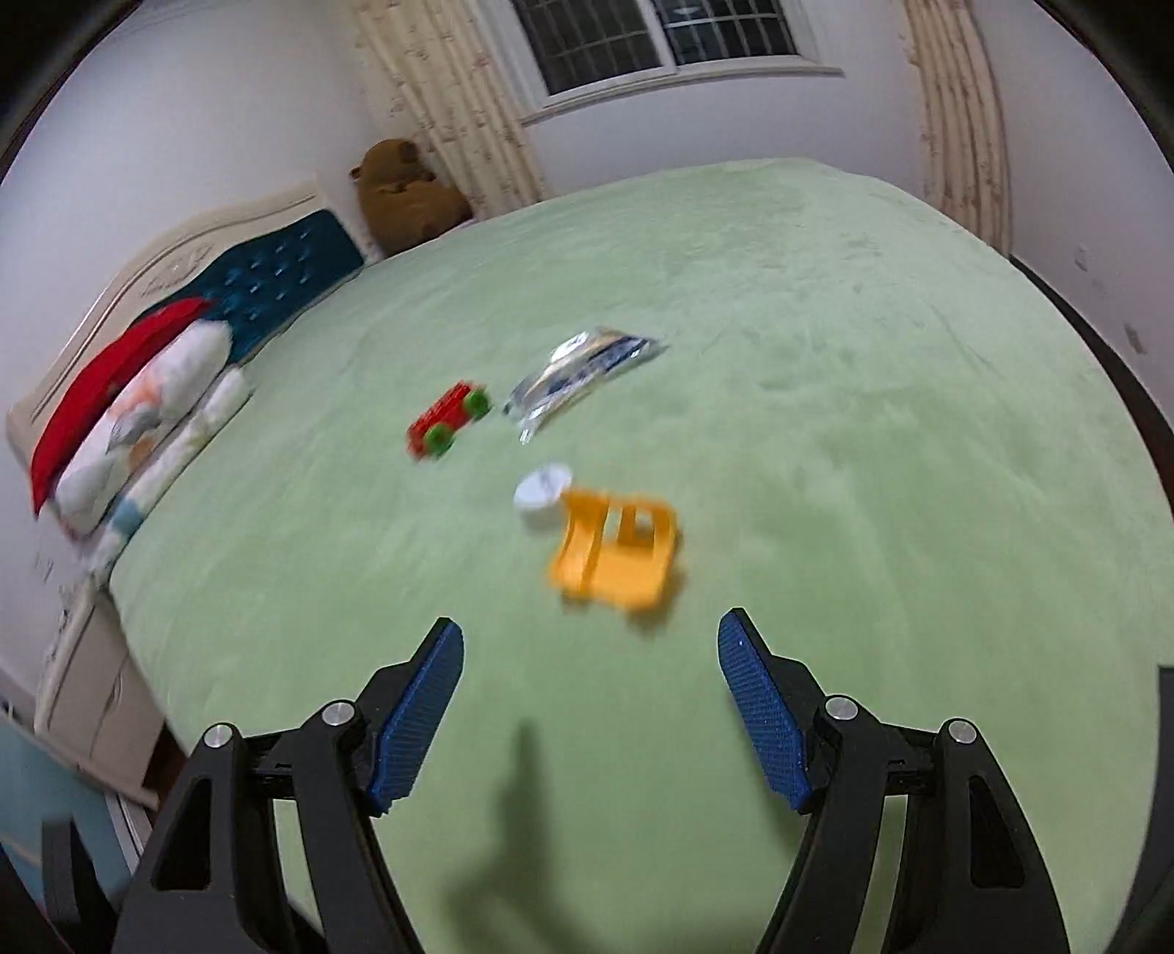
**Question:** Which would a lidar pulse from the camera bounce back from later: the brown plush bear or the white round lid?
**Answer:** the brown plush bear

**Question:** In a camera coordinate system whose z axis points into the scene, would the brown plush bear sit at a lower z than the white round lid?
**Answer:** no

